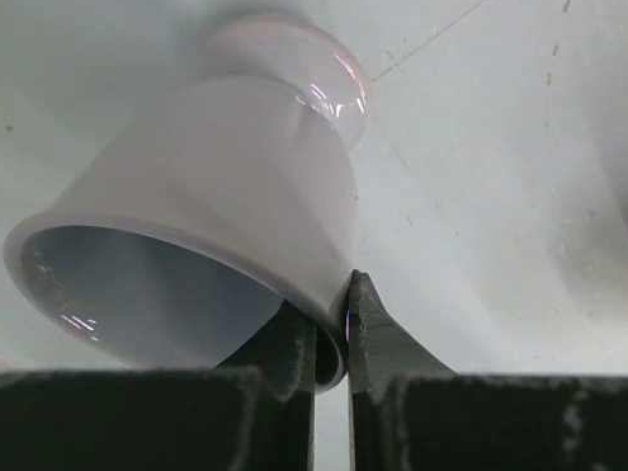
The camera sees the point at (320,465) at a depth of 7.7 cm.
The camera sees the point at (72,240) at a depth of 13.4 cm.
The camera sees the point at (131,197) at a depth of 10.4 cm.
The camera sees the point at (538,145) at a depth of 20.1 cm.
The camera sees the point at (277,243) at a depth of 10.8 cm.
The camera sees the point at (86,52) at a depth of 19.0 cm.
